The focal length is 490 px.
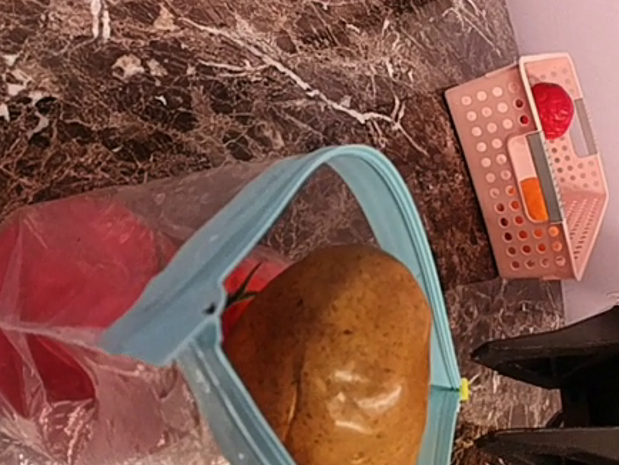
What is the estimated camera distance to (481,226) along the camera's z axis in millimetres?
445

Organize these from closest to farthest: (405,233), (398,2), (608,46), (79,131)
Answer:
(405,233), (79,131), (398,2), (608,46)

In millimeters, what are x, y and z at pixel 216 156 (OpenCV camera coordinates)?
(-46, -38, 236)

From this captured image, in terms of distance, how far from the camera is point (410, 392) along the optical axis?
0.102 meters

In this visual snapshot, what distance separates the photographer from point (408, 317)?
0.106 m

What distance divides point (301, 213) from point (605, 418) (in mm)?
194

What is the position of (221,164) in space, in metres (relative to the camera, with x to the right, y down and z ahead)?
(-0.043, -0.033, 0.237)

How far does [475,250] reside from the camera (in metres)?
0.428

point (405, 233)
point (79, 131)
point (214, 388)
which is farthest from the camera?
point (79, 131)

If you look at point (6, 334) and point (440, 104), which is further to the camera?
point (440, 104)

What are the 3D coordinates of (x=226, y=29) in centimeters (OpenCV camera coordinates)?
(-4.7, -11.2, 25.2)

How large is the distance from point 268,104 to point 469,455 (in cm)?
32.3

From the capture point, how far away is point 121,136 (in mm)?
200

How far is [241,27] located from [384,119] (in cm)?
13.3

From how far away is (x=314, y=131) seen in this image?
291 mm

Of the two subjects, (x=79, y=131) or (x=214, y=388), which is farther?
(x=79, y=131)

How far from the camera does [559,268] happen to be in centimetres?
40.5

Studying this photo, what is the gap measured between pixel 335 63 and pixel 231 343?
0.832ft

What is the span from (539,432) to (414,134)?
0.872 ft

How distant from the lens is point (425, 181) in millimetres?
379

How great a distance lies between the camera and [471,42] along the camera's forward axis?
1.692ft

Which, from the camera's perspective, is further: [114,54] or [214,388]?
[114,54]

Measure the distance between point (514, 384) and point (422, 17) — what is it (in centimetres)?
37.7
